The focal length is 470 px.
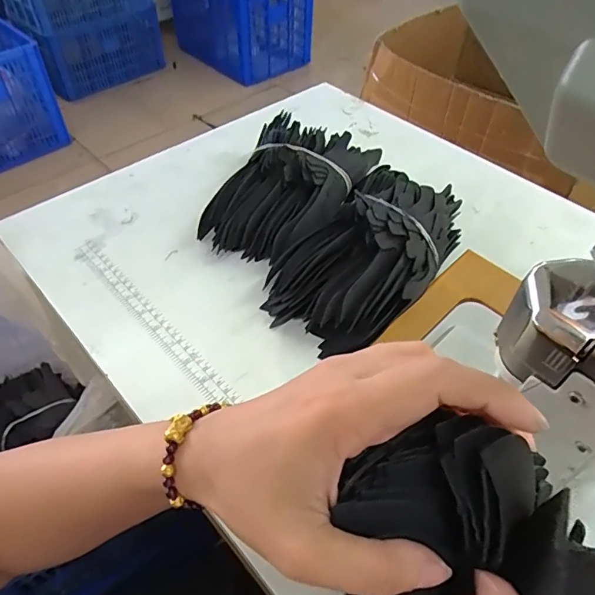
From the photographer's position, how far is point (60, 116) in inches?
86.86

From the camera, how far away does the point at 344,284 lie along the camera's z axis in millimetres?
404

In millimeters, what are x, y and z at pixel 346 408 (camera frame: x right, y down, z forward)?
(17, 38, 161)

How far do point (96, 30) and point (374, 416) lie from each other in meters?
2.548

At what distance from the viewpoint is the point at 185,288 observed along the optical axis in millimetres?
472

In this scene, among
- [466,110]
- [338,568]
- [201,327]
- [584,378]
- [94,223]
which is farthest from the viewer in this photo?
[466,110]

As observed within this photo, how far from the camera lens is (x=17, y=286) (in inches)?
19.10

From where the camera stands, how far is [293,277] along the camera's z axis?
431 millimetres

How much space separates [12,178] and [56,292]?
1681 mm

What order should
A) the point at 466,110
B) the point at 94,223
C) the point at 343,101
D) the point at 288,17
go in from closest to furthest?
the point at 94,223 < the point at 343,101 < the point at 466,110 < the point at 288,17

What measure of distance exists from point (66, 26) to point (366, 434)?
8.496 ft

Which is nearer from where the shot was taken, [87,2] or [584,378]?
[584,378]

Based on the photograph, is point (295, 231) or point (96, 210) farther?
point (96, 210)

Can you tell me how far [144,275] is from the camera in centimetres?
48.5

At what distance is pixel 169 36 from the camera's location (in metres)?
2.540

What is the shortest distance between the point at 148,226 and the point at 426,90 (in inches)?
34.54

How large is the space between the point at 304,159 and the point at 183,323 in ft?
0.666

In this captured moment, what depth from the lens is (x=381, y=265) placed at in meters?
0.404

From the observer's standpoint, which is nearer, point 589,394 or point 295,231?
point 589,394

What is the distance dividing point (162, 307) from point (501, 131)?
3.039 feet

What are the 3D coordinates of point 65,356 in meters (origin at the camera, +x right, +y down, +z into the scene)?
(-0.261, 0.066, 0.530)

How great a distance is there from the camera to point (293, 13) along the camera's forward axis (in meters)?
2.315

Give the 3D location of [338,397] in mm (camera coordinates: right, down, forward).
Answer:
(14, 35, 163)
